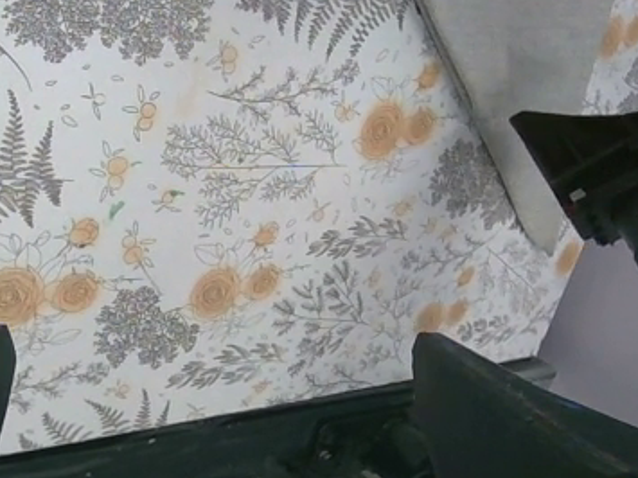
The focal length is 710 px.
> between the spot at 579,416 and the spot at 354,72 which is further from camera
The spot at 354,72.
> Tell me if the spot at 478,347 is nearer to the camera than 70 inches.
Yes.
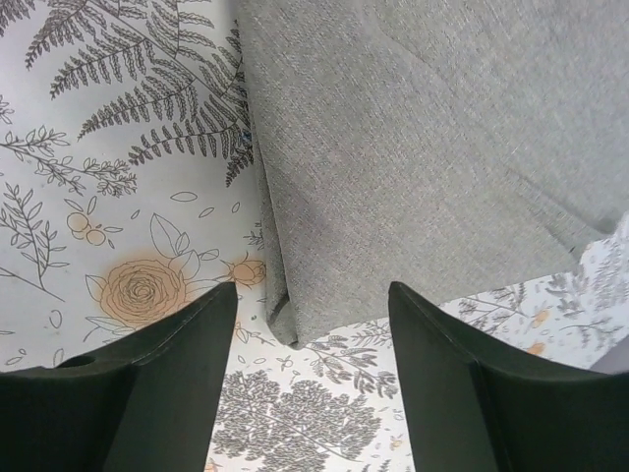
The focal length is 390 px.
> Tell me if the spot at 339,215 is nearer to the camera than 10 inches.
Yes.
